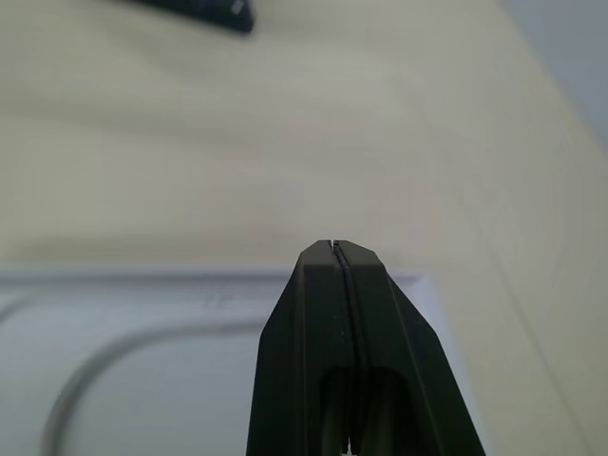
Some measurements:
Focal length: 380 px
At what distance from the camera does the spot at pixel 92,338 appear?
Answer:
108 mm
Which is farther away in this picture, the spot at pixel 225,328 or the spot at pixel 357,307?
Answer:
the spot at pixel 225,328
Given the spot at pixel 569,378 and the spot at pixel 140,323, return the one farther from the camera.
Answer:
the spot at pixel 569,378
From the camera's point of view, which is nearer: the spot at pixel 426,270 or the spot at pixel 473,205?
Answer:
the spot at pixel 426,270
dist the spot at pixel 473,205 to the spot at pixel 225,328?
Answer:
177 mm
How far would I have to move to get from the spot at pixel 92,338 to the spot at pixel 426,270 in a straight line?
Answer:
144 mm
